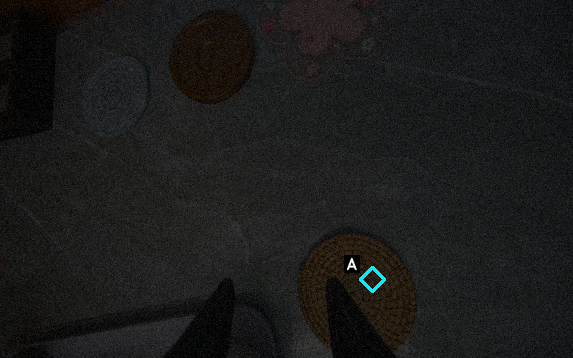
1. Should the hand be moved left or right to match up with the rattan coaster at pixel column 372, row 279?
right
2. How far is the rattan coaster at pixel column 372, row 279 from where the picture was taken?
around 7.6in
